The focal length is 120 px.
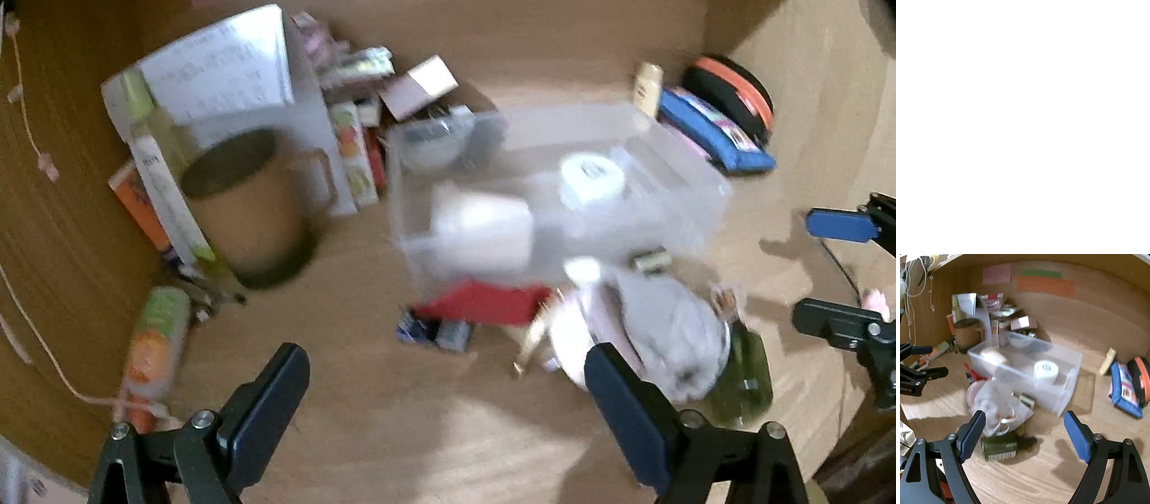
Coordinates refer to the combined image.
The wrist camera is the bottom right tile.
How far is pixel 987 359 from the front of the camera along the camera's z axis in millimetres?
248

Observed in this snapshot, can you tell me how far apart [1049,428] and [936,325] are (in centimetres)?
53.6

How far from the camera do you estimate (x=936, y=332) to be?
14.38 inches

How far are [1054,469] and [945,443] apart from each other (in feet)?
0.598

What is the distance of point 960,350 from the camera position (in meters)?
0.389

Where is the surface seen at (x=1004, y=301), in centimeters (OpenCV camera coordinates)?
(-7.3, -27.6, 35.6)

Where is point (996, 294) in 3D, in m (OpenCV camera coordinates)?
(-0.102, -0.311, 0.347)

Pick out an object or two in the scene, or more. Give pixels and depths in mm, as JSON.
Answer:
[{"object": "blue pouch", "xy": [1124, 387], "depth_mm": 228}, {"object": "brown mug", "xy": [966, 335], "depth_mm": 340}, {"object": "green jar", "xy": [999, 448], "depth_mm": 145}, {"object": "small gold-green tin", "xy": [1027, 401], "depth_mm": 238}, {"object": "white gauze bag", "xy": [999, 400], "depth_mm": 186}, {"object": "pink disc", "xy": [972, 392], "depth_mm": 201}]

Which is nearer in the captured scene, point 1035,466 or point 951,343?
point 1035,466

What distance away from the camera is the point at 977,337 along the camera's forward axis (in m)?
0.376

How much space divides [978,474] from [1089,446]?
7.30 inches

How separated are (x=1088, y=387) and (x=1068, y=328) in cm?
21.2

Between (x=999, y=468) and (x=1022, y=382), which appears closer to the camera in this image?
(x=999, y=468)

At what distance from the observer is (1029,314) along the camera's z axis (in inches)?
15.78

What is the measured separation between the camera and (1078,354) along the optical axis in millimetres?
294

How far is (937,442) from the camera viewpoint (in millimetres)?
60

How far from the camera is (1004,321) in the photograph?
0.365m

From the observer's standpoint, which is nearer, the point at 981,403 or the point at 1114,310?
the point at 981,403
